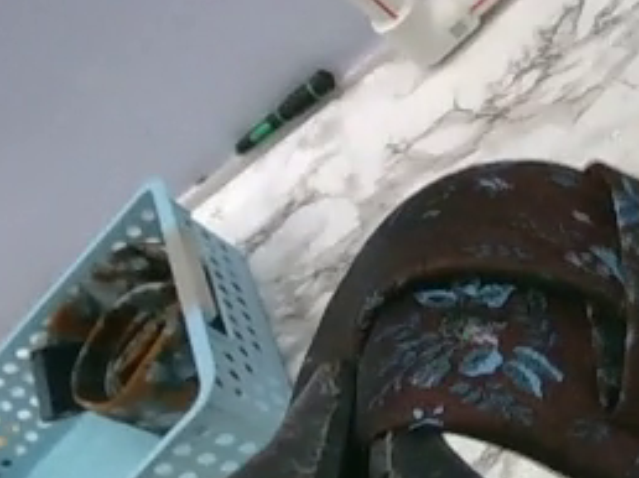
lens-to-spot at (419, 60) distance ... 61.4 cm.
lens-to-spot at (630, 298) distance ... 12.8 cm.
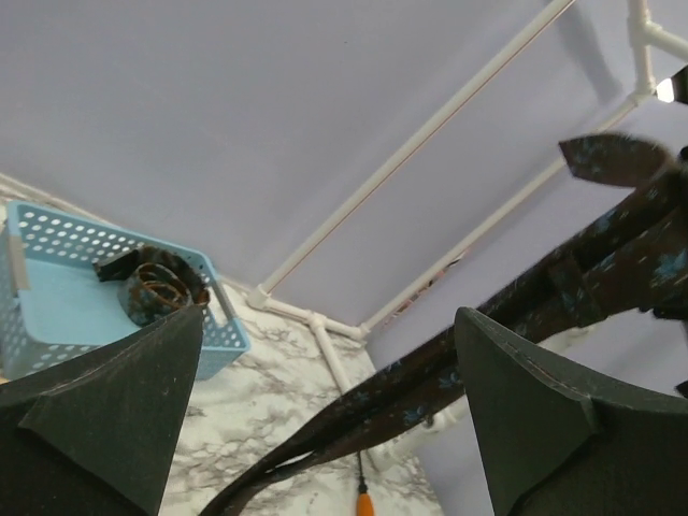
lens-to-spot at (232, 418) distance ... 61.8 cm.
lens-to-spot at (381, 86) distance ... 74.7 cm.
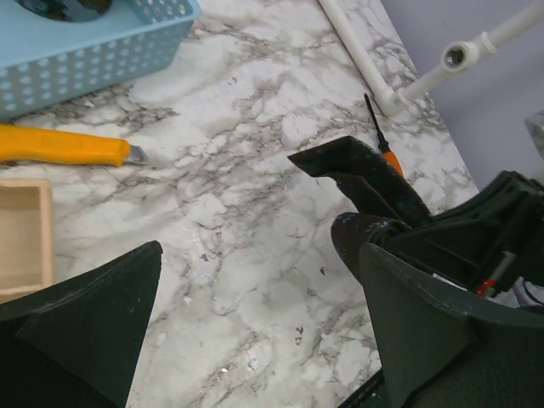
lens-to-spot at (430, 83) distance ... 50.8 cm.
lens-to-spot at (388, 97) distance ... 56.3 cm.
